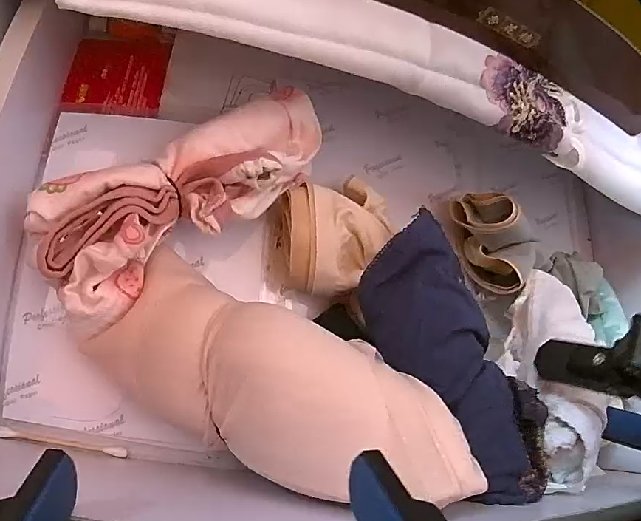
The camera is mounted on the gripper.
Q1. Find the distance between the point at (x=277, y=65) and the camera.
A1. Depth: 32.4 cm.

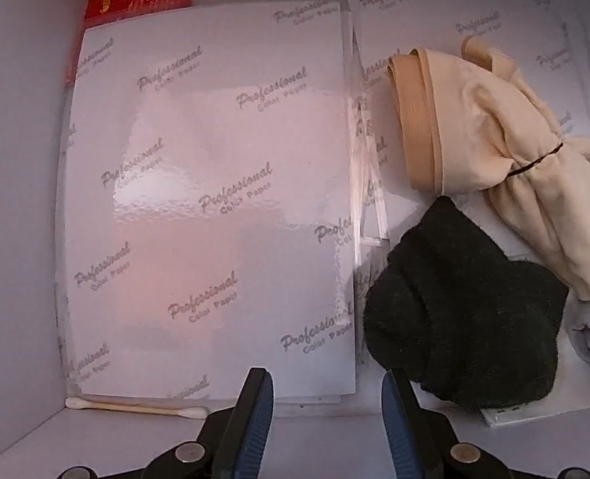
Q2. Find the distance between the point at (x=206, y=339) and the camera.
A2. Depth: 17.0 cm.

